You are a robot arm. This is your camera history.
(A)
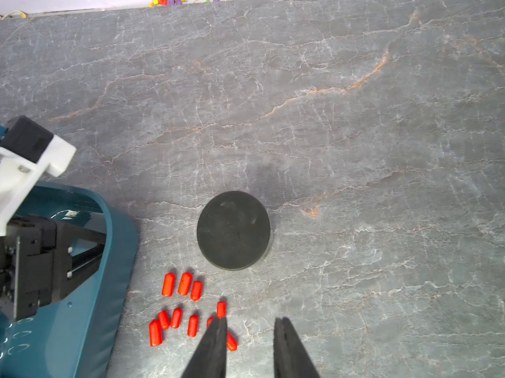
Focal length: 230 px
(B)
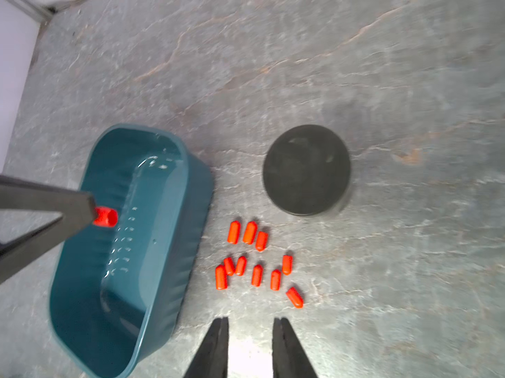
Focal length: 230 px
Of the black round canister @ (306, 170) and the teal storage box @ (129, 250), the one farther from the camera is the teal storage box.
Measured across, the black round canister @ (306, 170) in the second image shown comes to 67mm.
